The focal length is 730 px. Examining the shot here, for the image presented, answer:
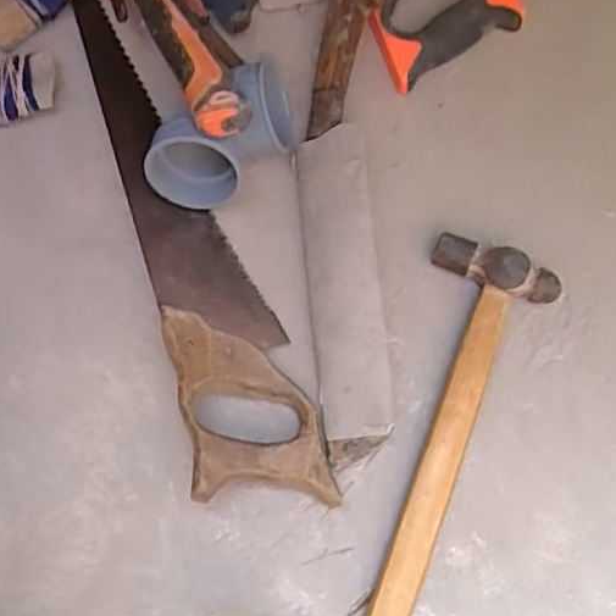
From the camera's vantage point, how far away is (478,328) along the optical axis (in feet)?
1.621

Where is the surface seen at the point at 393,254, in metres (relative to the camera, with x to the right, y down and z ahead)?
(0.062, -0.039, 0.532)

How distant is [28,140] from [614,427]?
0.479 meters

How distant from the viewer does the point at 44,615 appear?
0.473 m

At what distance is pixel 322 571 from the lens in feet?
1.551

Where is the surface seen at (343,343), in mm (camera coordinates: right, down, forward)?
(24, 24, 489)

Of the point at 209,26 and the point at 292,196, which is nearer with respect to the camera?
the point at 292,196

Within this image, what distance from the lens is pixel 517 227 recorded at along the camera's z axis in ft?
1.756

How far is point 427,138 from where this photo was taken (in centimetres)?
55.3

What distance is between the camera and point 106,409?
50.8 cm

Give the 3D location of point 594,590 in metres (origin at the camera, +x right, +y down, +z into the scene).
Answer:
(0.181, 0.179, 0.464)

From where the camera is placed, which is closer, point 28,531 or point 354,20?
point 28,531

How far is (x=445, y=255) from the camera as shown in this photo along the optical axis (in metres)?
0.504

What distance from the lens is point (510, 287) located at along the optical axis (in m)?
0.495

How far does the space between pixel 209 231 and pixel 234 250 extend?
23 millimetres

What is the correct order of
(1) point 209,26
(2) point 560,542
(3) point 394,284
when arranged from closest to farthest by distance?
(2) point 560,542
(3) point 394,284
(1) point 209,26

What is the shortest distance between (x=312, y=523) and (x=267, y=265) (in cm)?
18.2

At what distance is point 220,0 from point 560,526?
0.453 m

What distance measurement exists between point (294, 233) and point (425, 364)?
0.131 m

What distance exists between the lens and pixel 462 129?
0.556 metres

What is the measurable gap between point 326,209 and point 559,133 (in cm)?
19.5

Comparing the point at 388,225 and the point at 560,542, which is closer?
the point at 560,542

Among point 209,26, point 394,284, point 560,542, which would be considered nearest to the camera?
point 560,542
